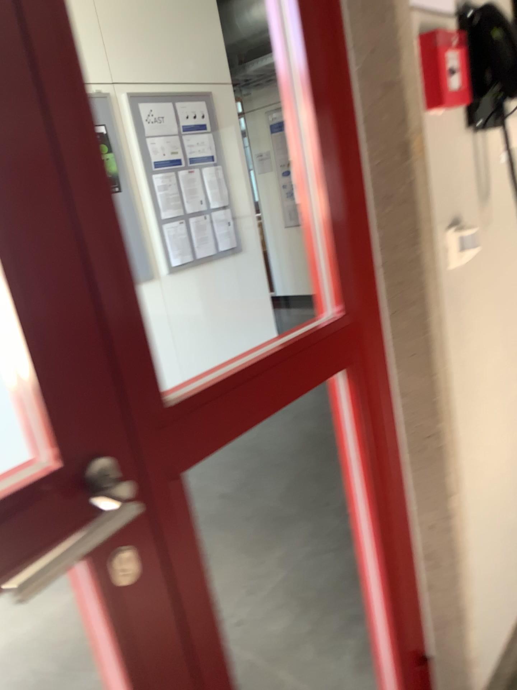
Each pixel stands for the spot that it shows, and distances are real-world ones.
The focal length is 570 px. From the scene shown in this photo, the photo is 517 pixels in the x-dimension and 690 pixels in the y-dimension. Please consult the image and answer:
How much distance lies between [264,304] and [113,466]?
439cm

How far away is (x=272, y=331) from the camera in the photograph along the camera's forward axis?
4996 mm

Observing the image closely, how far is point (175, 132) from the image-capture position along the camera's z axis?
13.3 feet

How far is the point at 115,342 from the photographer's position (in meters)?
0.63

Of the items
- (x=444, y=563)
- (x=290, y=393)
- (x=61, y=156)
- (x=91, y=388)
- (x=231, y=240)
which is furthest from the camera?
(x=231, y=240)

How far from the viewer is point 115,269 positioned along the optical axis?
0.63 m

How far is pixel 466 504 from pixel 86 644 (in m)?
1.37

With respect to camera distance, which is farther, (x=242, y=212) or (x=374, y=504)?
(x=242, y=212)

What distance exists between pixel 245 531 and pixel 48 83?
2.06 m

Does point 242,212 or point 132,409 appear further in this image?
point 242,212

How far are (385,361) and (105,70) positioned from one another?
10.7 feet

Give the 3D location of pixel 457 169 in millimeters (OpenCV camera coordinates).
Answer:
(421, -367, 1211)

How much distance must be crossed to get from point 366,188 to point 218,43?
158 inches

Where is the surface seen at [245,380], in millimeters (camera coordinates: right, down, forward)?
(-20, 52, 800)

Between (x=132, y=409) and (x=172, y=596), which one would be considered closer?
(x=132, y=409)

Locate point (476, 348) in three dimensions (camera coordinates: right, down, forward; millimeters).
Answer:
(508, 11, 1334)

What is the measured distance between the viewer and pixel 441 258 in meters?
1.12

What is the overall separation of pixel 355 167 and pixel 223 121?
375 centimetres

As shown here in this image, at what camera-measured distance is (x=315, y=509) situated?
2424 mm

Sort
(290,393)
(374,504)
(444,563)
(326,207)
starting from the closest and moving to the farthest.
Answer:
(290,393) → (326,207) → (374,504) → (444,563)

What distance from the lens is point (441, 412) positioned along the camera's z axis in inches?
44.1

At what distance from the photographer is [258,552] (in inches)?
86.1

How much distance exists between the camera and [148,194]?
152 inches
